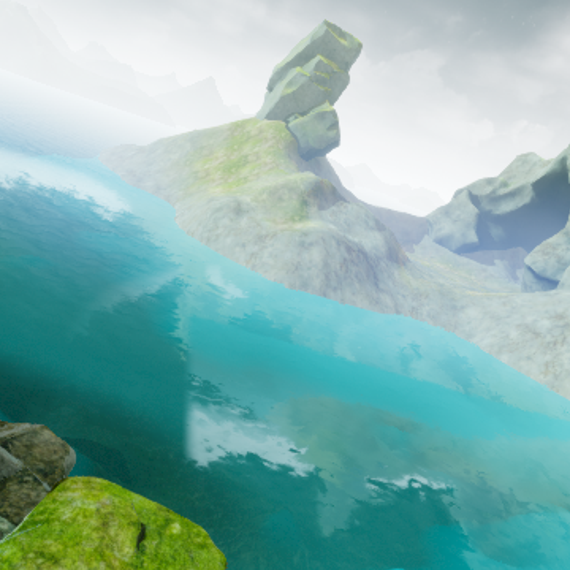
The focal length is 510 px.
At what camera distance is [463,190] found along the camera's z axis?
76437mm

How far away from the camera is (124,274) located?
135ft

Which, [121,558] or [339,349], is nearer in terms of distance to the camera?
[121,558]

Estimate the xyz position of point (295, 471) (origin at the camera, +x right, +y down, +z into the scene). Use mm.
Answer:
(485, 11218, 30284)

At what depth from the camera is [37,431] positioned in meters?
12.6

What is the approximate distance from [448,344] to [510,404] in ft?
23.8

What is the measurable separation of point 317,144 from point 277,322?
3502 cm

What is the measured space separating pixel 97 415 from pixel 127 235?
97.8 ft

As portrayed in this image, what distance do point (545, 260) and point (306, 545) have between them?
1871 inches

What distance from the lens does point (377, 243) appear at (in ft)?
167

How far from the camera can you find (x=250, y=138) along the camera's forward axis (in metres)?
64.3

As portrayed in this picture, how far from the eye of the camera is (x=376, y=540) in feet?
78.6

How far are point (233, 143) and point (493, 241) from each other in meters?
36.6

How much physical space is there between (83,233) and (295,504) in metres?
34.0

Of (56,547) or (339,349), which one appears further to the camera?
(339,349)

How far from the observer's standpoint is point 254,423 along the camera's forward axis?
3123 centimetres

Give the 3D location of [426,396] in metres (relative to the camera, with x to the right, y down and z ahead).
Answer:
(9.73, 7.96, 37.19)

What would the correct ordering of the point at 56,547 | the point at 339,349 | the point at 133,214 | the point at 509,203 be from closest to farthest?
the point at 56,547 → the point at 339,349 → the point at 133,214 → the point at 509,203

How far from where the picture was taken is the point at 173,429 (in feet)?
99.3

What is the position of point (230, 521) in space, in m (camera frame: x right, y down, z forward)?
(-2.50, 10.56, 21.90)

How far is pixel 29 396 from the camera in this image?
27.1 metres

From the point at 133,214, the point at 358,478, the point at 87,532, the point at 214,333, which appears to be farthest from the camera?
the point at 133,214

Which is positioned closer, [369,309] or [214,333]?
[214,333]
